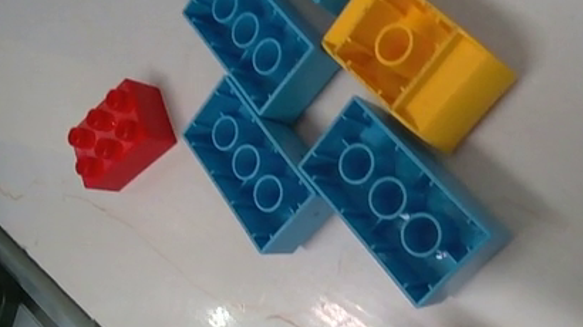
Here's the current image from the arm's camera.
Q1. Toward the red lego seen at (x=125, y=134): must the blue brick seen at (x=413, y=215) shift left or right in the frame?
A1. left

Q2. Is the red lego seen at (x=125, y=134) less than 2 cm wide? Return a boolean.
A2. False

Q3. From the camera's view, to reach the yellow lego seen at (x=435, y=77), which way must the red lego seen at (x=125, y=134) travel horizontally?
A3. right

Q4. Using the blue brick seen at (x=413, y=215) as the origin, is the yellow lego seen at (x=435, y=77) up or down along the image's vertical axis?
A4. up

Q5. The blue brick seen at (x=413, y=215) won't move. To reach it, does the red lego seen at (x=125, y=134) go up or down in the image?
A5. down

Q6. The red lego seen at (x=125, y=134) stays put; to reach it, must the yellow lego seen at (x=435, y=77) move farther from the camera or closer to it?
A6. farther

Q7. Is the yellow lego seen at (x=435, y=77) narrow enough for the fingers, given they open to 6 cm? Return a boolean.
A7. True

